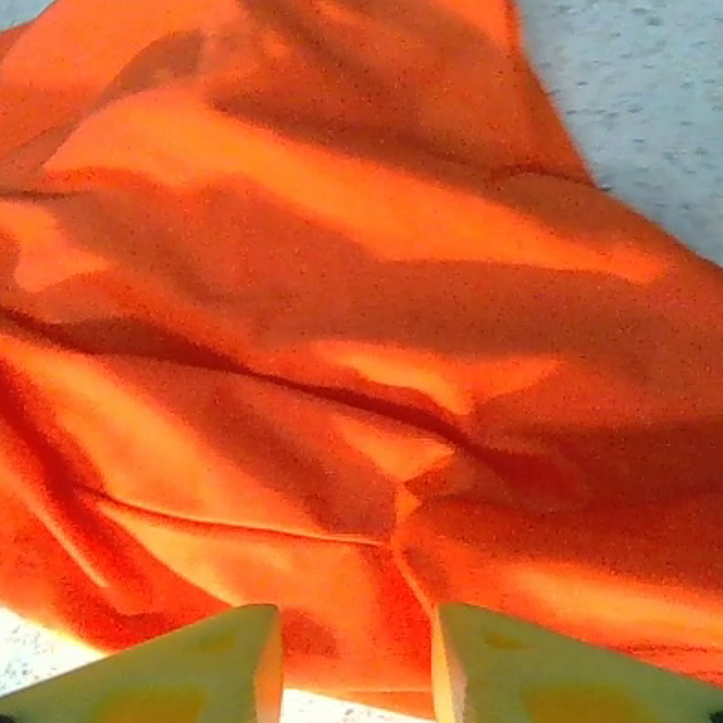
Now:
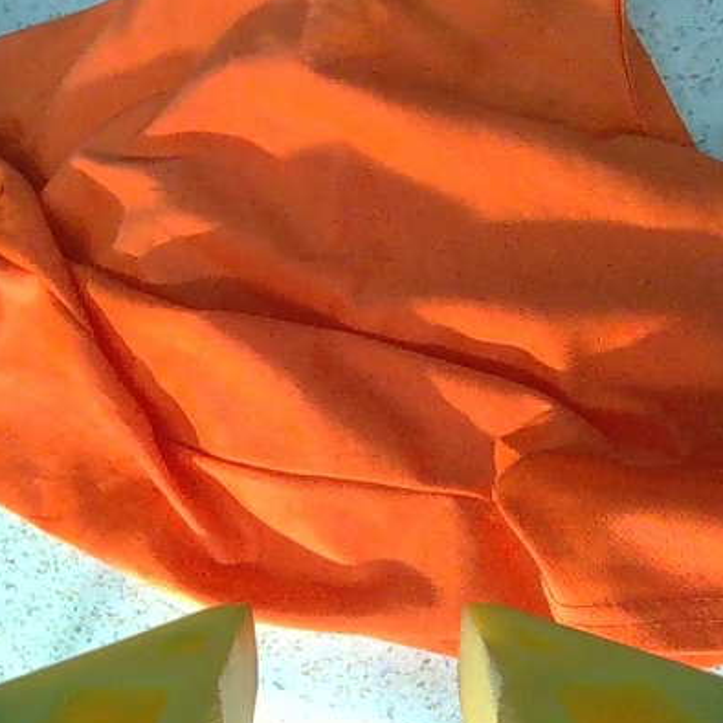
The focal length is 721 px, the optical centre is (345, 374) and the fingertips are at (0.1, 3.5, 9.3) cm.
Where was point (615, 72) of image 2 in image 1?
[513, 108]
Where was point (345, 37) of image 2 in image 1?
[244, 71]
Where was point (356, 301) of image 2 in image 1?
[258, 343]
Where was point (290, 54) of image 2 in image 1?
[189, 88]
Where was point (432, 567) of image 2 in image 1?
[333, 618]
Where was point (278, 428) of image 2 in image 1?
[179, 473]
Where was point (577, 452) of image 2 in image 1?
[476, 498]
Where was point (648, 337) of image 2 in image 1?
[546, 378]
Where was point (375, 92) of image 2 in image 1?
[274, 128]
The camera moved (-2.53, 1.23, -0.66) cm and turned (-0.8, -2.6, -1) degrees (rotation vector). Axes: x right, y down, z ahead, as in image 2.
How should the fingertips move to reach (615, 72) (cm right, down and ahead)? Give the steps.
Same point in image 1: (513, 108)
Lens distortion: small
Corrected for the turn = (513, 108) rotated by (0.8, 2.6, 1) degrees = (554, 97)
Disparity in x = 554 - 615 = -61 px
Pixels from centre = 554 - 345 = 209 px
Depth = (focal length · move right - pixels from centre · move ahead) / disparity = (721 · (-2.53) - 209 · (-0.66)) / (-61) = (-1824.13 - (-137.94)) / (-61) = -1686.19 / (-61) = 27.6 cm
Right of the camera = (x - centre x) · depth / focal length = (615 - 345) · 27.6 / 721 = 10.3 cm
Down from the camera = (y - centre y) · depth / focal length = (72 - 374) · 27.6 / 721 = -11.6 cm
From the fingertips = (right, down, depth) - fingertips = (10.3, -11.6, 27.6) - (0.1, 3.5, 9.3) = (10.2, -15.1, 18.3) cm
Is that point where the fingertips would close? no
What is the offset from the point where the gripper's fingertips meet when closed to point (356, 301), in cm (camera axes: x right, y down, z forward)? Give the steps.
Same point in image 1: (258, 343)
Lens distortion: small
Corrected for the turn = (258, 343) rotated by (0.8, 2.6, 1) degrees = (292, 332)
Disparity in x = 292 - 356 = -64 px
Pixels from centre = 292 - 345 = -53 px
Depth = (focal length · move right - pixels from centre · move ahead) / disparity = (721 · (-2.53) - (-53) · (-0.66)) / (-64) = (-1824.13 - 34.98) / (-64) = -1859.11 / (-64) = 29.0 cm
Right of the camera = (x - centre x) · depth / focal length = (356 - 345) · 29.0 / 721 = 0.4 cm
Down from the camera = (y - centre y) · depth / focal length = (301 - 374) · 29.0 / 721 = -2.9 cm
From the fingertips = (right, down, depth) - fingertips = (0.4, -2.9, 29.0) - (0.1, 3.5, 9.3) = (0.3, -6.4, 19.7) cm
Is that point where the fingertips would close? no
